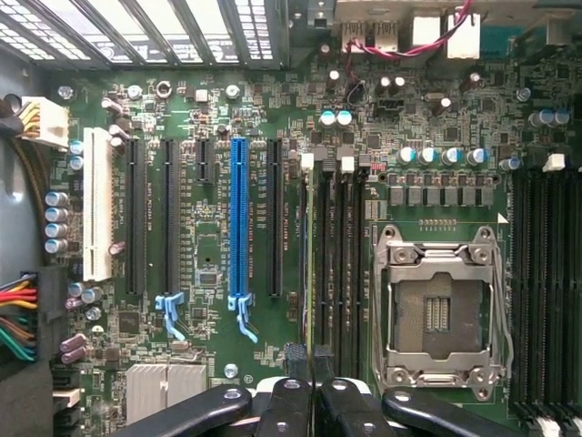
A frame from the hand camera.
<question>Can you estimate how far the empty silver processor socket at (440, 309) is from the surface at (114, 393) (mm)?</question>
<answer>~203 mm</answer>
<question>Quick one: depth of the empty silver processor socket at (440, 309) (mm)?</question>
<answer>Looks like 210 mm.</answer>
<question>Need depth of the surface at (18, 340) from the camera. (in mm)</question>
<answer>The depth is 183 mm.</answer>
<question>Which one is farther, camera-wise: the surface at (105, 15) or the surface at (195, 365)?</question>
<answer>Looks like the surface at (195, 365).</answer>
